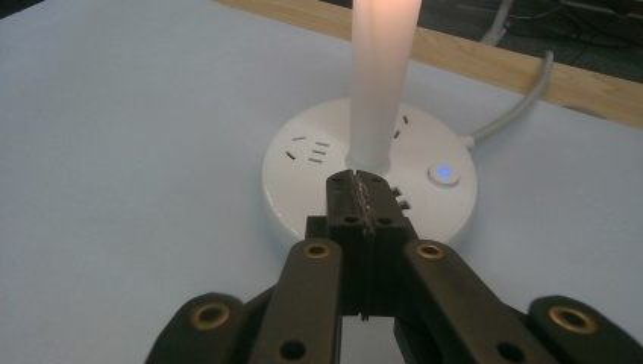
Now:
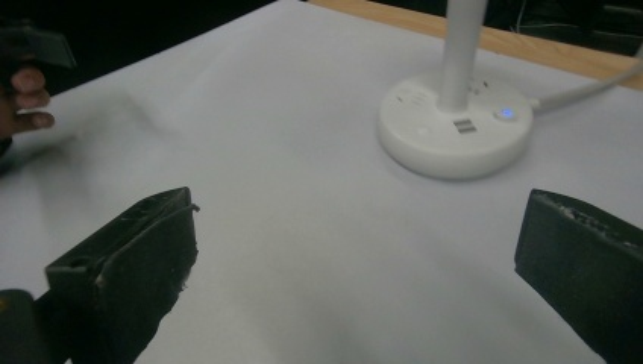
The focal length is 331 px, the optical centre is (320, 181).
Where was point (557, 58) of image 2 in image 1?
[463, 58]
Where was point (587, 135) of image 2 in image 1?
[529, 177]
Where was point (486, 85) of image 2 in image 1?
[406, 121]
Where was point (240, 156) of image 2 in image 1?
[29, 280]
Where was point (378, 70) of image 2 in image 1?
[256, 89]
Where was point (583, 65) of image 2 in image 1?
[491, 68]
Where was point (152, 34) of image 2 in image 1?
out of view
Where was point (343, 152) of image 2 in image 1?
[214, 246]
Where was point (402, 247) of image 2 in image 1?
out of view
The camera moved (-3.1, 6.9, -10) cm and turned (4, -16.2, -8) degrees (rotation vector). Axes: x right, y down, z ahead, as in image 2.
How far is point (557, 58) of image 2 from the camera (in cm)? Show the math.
In image 1: (463, 58)
Lens distortion: small
Corrected for the turn = (463, 58) rotated by (-4, 16.2, 8) degrees = (606, 94)
Disparity in x = 606 - 557 = 49 px
Pixels from centre = 606 - 320 = 286 px
Depth = (focal length * move right - pixels from centre * move ahead) / disparity = (331 * (-3.1) - 286 * (-10)) / 49 = (-1026.1 - (-2860)) / 49 = 1833.9 / 49 = 37.4 cm
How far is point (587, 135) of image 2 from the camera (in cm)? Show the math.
In image 1: (529, 177)
Lens distortion: small
Corrected for the turn = (529, 177) rotated by (-4, 16.2, 8) degrees = (691, 247)
Disparity in y = 247 - 135 = 112 px
Pixels from centre = 247 - 181 = 66 px
Depth = (focal length * move down - pixels from centre * move ahead) / disparity = (331 * 6.9 - 66 * (-10)) / 112 = (2283.9 - (-660)) / 112 = 2943.9 / 112 = 26.3 cm
